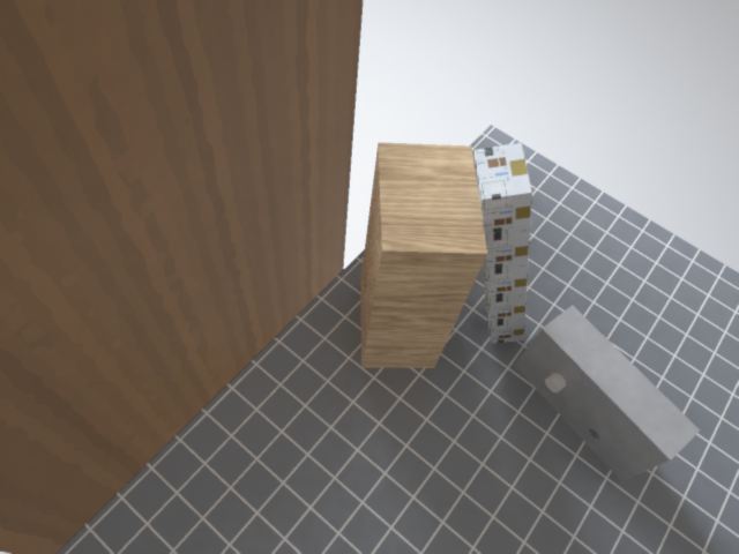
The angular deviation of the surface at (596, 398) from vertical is 0 deg.
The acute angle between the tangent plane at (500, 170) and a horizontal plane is 16 deg.
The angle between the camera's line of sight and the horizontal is 59 deg.
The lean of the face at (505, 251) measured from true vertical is 0 deg.
